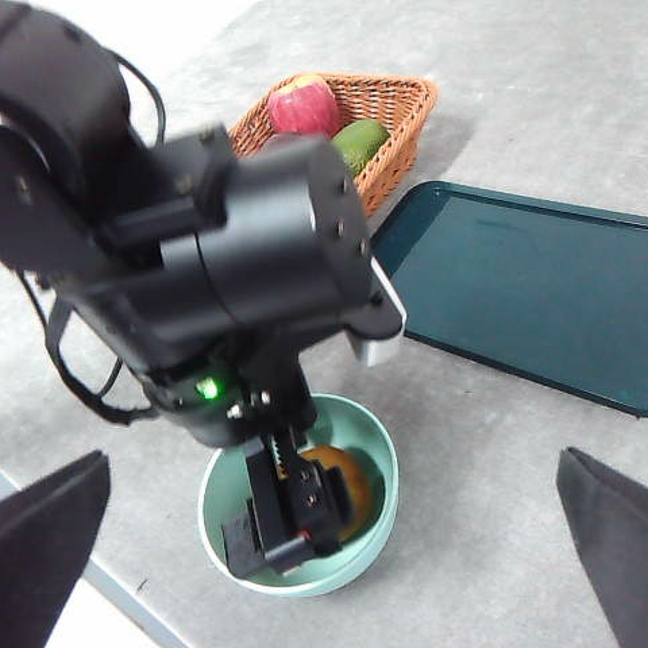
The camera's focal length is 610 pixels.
1. Could you work out how far sideways the hand has to go to line up with the dark green tray @ [597, 304] in cm? Roughly is fine.
18 cm right
2. find the forward offset of the bowl @ [344, 425] from the fingertips along the tool axis
Use cm. Roughly is fine.
22 cm
3. Please report the distance between the lens and the dark green tray @ [597, 304]. Use cm. Roughly is fine.
43 cm
